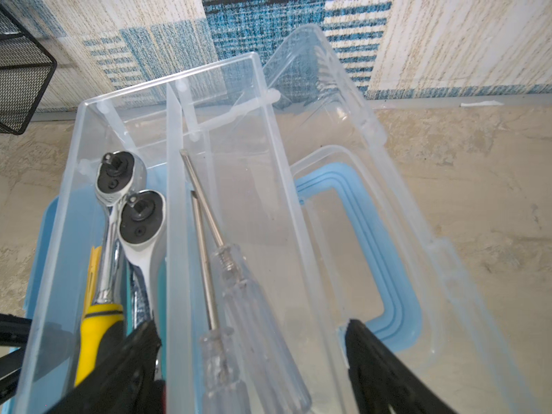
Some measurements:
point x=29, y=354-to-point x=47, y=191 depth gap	0.232 metres
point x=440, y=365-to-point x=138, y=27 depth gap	0.077 metres
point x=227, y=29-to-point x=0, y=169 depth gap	0.063 metres
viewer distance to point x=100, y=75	0.351 metres
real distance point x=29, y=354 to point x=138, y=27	0.355 metres
